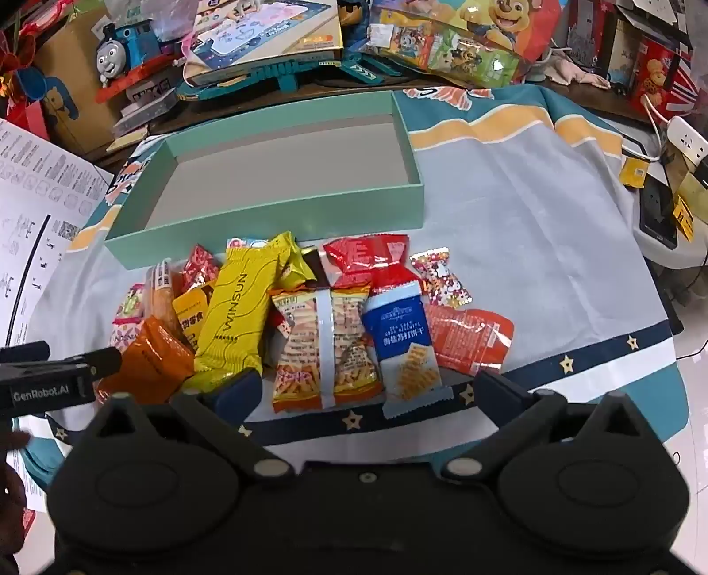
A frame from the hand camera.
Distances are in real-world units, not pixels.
| distance from the spot at pixel (379, 331) to the spot at pixel (124, 226) | 37 cm. |
| farther-by the spot at pixel (321, 40) vs the spot at pixel (124, 226) | 13 cm. |
| the spot at pixel (255, 103) range from camera | 56 cm. |
| the spot at pixel (205, 107) range from camera | 60 cm. |
